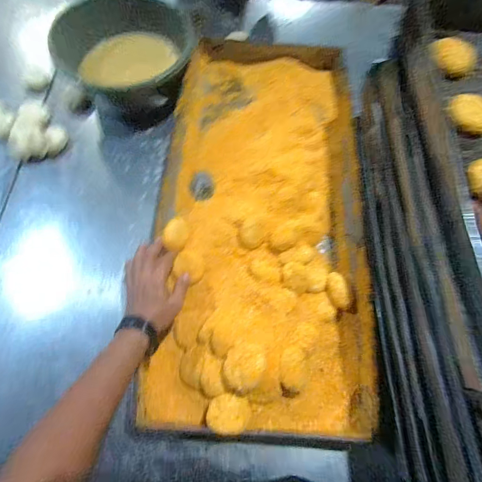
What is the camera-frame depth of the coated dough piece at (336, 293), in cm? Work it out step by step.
Edge pixels: (333, 271), (343, 310)
Actual size across the view ≈ 7.0 cm
Size in pixels = √((343 - 333)² + (310 - 271)²) = 40 px
Focal length ≈ 300 px
Distance from the camera = focal length × actual size / size in pixels = 300 × 7.0 / 40 = 52.5 cm
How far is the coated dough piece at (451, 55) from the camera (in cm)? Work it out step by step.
Edge pixels: (431, 56), (477, 56)
Actual size across the view ≈ 7.2 cm
Size in pixels = 477 - 431 = 46 px
Distance from the camera = focal length × actual size / size in pixels = 300 × 7.2 / 46 = 47.0 cm
